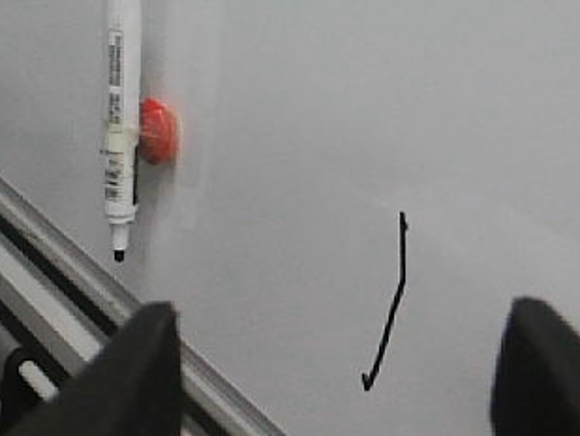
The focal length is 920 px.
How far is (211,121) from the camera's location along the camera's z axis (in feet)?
1.204

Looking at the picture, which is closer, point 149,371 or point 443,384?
point 149,371

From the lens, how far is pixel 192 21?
0.361 m

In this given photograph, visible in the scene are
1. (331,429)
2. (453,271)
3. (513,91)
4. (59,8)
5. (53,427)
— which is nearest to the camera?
(53,427)

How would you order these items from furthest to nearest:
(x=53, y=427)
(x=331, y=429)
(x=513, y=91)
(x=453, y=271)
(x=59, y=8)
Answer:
1. (x=59, y=8)
2. (x=331, y=429)
3. (x=453, y=271)
4. (x=513, y=91)
5. (x=53, y=427)

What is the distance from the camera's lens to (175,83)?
0.379 m

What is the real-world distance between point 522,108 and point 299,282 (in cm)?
12.4

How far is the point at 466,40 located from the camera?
0.269 m

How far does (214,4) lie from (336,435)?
17.0 cm

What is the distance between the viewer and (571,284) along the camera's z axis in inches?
10.55

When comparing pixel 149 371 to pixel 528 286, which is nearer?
pixel 149 371

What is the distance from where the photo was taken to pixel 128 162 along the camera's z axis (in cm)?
39.9

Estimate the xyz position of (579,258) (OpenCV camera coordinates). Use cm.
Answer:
(8.3, 1.2, 26.3)

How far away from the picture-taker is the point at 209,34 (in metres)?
0.356

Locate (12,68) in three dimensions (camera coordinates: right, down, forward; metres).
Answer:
(-0.139, -0.075, 0.467)

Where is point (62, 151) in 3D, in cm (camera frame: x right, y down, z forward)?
(-10.9, -3.2, 45.0)

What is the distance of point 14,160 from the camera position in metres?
0.485

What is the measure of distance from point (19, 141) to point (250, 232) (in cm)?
17.2

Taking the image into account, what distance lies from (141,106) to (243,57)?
71 millimetres

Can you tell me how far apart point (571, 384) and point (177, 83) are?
0.304 metres

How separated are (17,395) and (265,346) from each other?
23.5 centimetres

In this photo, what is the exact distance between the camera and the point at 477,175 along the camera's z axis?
11.04 inches
